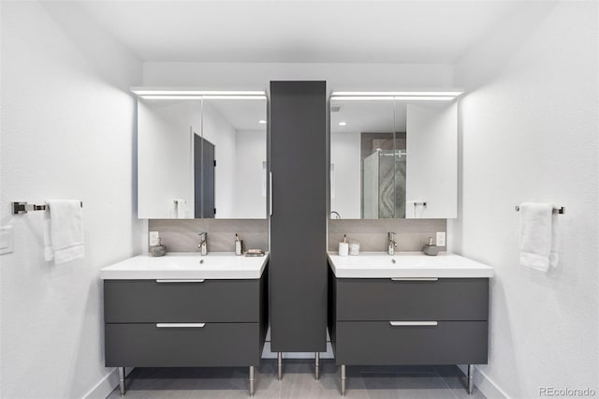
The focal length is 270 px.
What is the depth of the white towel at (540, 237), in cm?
132.5
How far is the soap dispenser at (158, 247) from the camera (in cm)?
210.9
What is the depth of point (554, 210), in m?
1.258
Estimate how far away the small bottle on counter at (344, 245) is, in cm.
209.0
